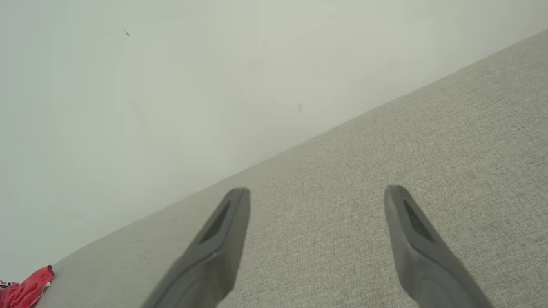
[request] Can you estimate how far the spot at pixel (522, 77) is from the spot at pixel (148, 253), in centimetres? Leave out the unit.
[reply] 45.6
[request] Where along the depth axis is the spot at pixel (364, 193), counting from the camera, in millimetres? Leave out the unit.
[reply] 279
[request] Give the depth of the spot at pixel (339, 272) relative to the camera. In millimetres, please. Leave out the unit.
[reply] 226
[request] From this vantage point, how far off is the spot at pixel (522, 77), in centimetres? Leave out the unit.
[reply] 29.8
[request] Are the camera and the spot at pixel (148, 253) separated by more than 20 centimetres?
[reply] yes
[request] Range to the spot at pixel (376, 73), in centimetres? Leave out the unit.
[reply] 56.7
